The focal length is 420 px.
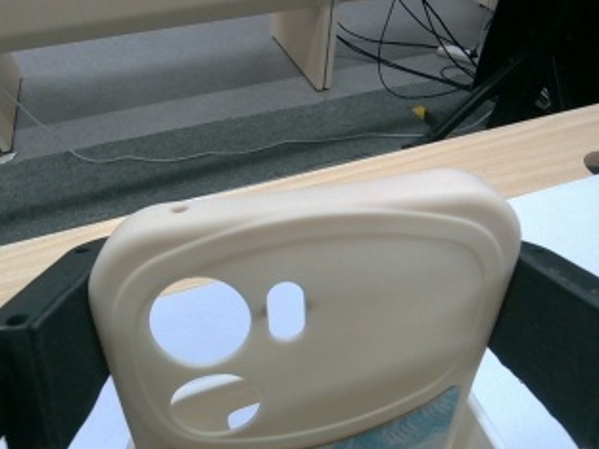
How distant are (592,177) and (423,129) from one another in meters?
1.249

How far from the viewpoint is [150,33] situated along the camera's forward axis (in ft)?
6.678

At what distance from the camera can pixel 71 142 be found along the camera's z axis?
141.8cm

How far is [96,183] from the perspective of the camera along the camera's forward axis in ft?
4.236

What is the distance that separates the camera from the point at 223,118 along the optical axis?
154.6 centimetres

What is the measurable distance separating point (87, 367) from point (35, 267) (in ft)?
0.834

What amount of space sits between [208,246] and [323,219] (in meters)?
0.020

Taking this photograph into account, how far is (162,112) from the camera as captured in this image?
5.125ft

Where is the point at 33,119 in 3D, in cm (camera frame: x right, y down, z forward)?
(-100.6, -39.7, 150.0)

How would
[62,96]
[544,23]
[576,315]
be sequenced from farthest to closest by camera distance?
1. [62,96]
2. [544,23]
3. [576,315]

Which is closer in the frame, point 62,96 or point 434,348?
point 434,348

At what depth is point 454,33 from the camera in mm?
2017

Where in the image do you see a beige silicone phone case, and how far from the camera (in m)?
(363,275), 0.078 m

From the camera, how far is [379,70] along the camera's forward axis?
1807mm

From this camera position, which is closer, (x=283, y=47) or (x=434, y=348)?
(x=434, y=348)

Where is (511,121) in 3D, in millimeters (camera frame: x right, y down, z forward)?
(687, -334, 1402)

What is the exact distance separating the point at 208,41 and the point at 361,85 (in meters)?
0.802

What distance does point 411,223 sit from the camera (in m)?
0.075
